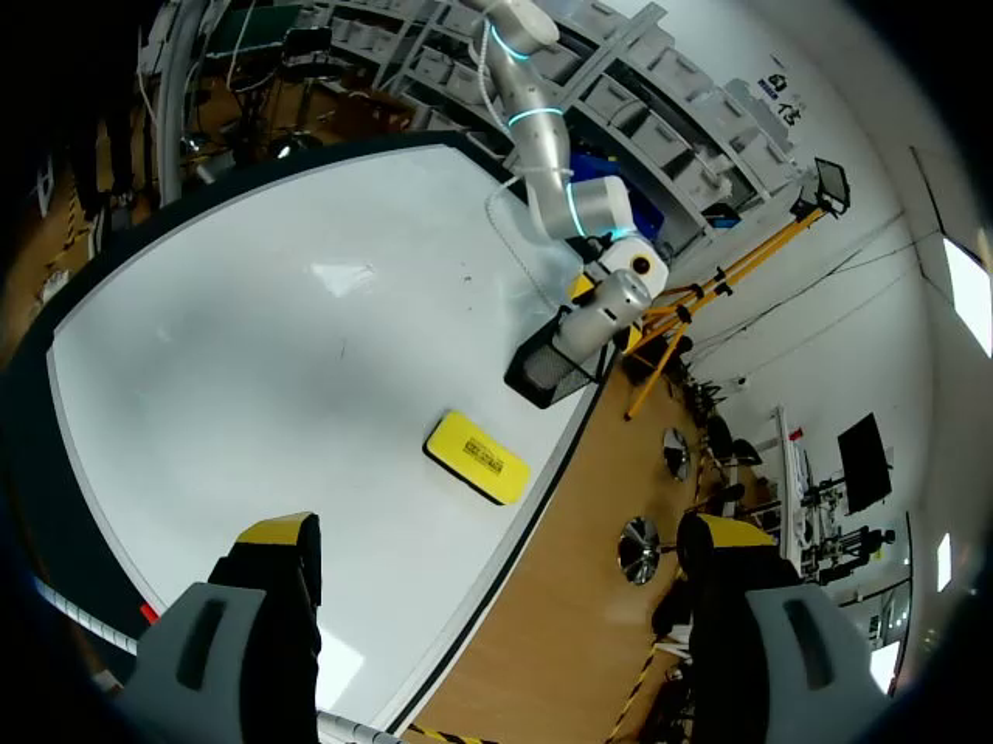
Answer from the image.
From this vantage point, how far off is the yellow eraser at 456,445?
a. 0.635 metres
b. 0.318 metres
b
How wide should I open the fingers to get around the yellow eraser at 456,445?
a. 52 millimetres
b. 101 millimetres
a
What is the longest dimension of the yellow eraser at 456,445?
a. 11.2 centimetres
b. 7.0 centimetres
a
